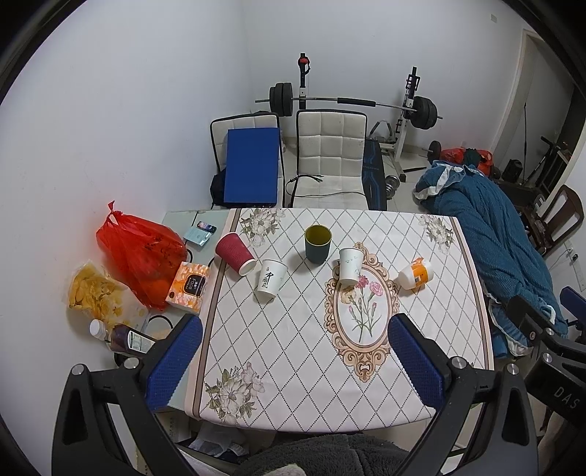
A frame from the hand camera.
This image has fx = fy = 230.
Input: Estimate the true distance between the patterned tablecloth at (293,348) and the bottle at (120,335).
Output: 42.8 cm
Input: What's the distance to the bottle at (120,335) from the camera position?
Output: 37.6 cm
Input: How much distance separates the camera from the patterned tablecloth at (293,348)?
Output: 52.6 cm
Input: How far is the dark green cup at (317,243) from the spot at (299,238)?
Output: 9.4 cm
